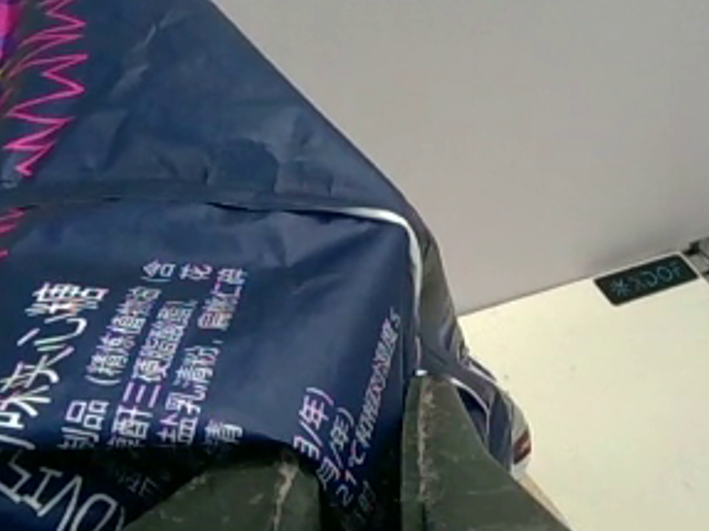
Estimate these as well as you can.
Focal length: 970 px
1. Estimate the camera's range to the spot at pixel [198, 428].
Around 0.105 m
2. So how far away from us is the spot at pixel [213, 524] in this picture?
Around 0.087 m
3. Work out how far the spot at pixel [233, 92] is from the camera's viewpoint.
Around 0.144 m
